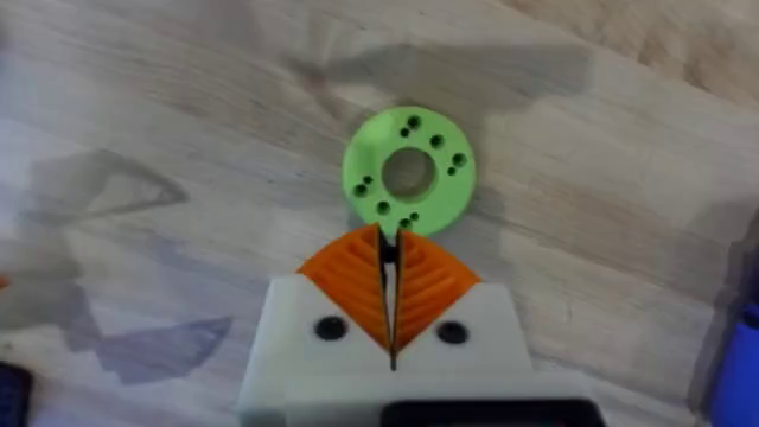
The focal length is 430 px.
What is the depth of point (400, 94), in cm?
29.3
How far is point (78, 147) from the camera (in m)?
0.295
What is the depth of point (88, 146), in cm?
29.5
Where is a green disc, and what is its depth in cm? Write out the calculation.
Location: (407, 126)
Endpoints: (343, 171), (474, 171)
Span in the image = 474 − 343 = 131 px
Real span ≈ 8.8 cm
Distance = focal length × real span ÷ span in the image = 430 × 8.8 ÷ 131 = 28.9 cm
